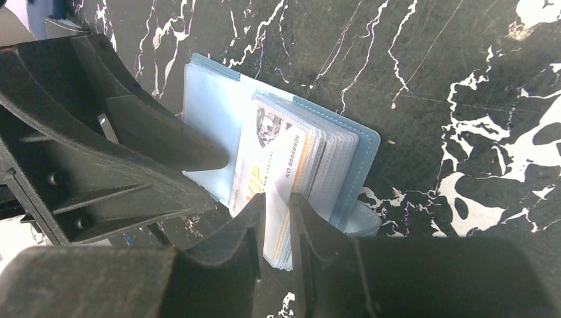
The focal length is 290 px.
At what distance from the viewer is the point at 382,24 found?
0.13 metres

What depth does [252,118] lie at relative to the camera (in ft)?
0.56

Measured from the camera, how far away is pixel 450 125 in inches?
4.92

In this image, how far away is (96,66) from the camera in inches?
6.96

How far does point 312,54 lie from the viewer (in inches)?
6.26

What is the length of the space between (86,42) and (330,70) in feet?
0.48

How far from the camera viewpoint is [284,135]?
0.15 m

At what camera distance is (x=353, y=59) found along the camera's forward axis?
146mm

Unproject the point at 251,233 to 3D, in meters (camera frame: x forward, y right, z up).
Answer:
(0.092, -0.010, -0.023)

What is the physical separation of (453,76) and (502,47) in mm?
18

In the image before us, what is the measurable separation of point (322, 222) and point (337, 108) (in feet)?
0.26

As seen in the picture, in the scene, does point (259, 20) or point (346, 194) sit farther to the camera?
point (259, 20)

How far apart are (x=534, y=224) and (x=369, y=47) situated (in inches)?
4.06

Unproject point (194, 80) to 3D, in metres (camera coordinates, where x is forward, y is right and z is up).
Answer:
(0.210, -0.064, 0.060)

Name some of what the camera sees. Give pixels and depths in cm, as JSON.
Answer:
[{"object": "pale card", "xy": [268, 156], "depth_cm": 16.4}]

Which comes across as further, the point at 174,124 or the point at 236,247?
the point at 174,124

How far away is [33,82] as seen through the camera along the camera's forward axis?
13.3 centimetres

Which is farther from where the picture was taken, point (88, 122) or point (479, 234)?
point (88, 122)
